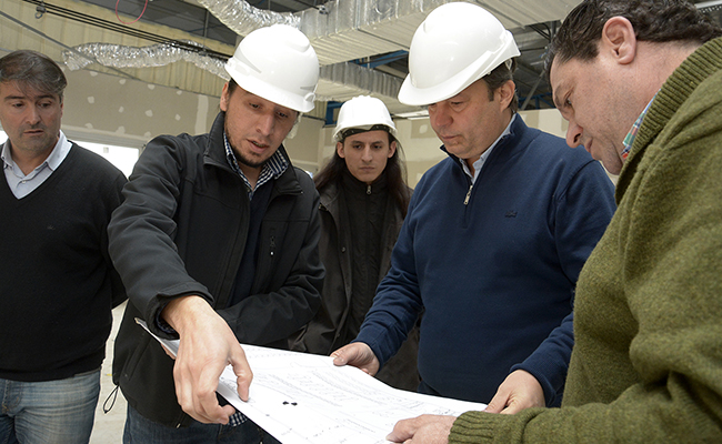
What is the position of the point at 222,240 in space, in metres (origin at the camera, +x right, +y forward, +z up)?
(-0.38, 1.42, -0.05)

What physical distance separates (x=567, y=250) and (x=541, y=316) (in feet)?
0.61

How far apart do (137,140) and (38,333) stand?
6.32 m

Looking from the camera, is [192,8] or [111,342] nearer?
[111,342]

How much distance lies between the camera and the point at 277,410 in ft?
2.72

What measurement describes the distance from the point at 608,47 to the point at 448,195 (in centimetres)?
76

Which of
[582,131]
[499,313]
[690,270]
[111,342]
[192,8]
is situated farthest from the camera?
[192,8]

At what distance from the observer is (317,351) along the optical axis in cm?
234

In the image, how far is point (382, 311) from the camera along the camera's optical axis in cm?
153

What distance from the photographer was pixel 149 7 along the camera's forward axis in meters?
6.82

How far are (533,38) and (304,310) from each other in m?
5.89

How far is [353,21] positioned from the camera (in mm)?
4586

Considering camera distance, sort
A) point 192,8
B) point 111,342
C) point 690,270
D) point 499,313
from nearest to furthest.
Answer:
point 690,270, point 499,313, point 111,342, point 192,8

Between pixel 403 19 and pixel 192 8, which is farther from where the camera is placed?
pixel 192 8

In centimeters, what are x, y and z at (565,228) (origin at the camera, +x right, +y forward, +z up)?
(48, 123, -1)

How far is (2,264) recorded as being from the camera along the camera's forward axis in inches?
71.6

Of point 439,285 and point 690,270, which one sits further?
point 439,285

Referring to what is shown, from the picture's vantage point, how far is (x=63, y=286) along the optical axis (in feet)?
6.14

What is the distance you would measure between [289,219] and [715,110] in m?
1.21

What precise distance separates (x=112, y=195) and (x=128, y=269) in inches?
43.3

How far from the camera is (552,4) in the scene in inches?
155

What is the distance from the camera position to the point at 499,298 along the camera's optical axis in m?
1.30

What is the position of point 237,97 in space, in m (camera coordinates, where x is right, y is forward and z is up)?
(-0.36, 1.53, 0.36)
